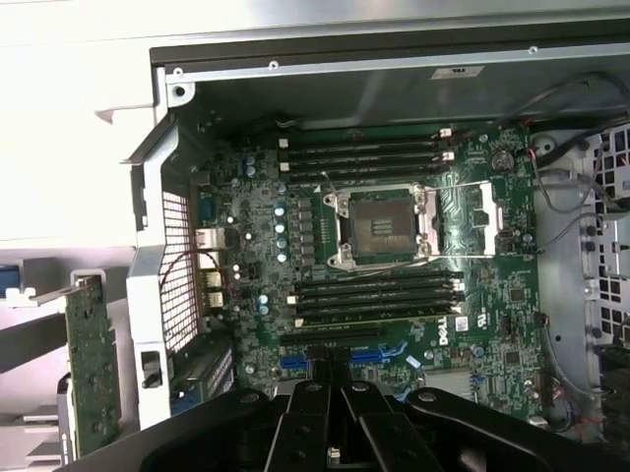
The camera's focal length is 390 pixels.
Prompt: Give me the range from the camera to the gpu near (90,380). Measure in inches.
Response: 12 inches

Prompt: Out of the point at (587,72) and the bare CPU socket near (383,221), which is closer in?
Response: the point at (587,72)

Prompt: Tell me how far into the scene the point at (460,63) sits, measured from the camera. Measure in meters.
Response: 0.20 meters

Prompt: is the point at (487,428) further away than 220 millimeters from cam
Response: no

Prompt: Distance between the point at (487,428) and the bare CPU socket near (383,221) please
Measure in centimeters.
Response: 27 centimeters

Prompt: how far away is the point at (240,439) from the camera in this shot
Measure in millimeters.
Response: 94 millimeters

